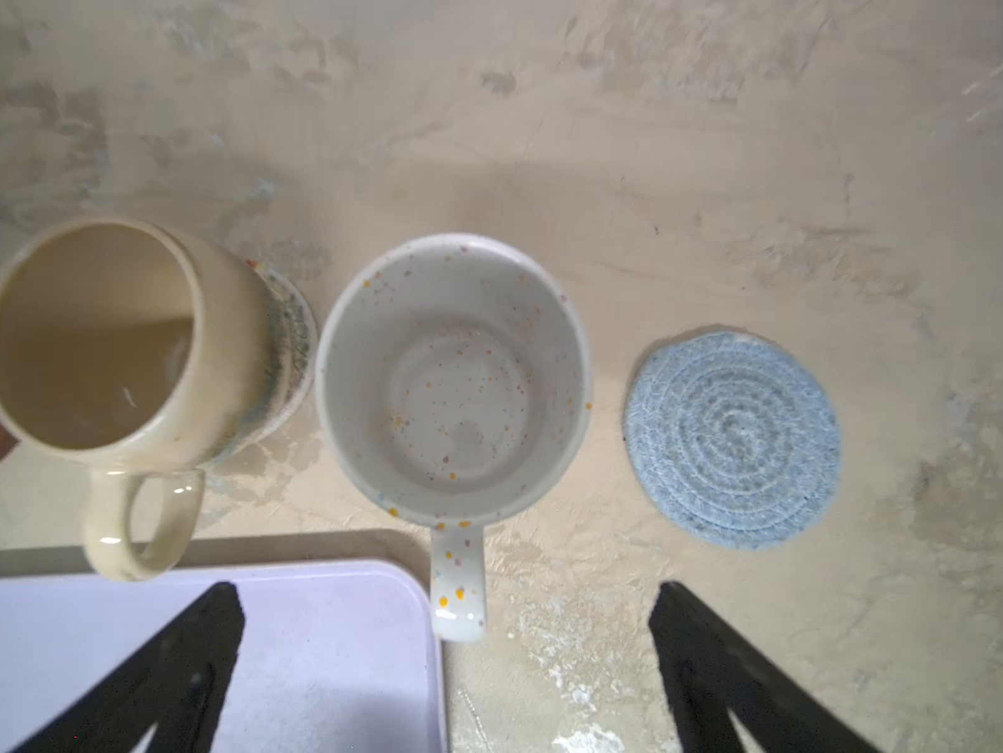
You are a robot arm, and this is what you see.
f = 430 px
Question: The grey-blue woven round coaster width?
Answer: about 0.107 metres

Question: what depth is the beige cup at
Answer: about 0.202 metres

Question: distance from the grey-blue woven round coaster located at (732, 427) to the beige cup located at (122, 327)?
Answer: about 0.309 metres

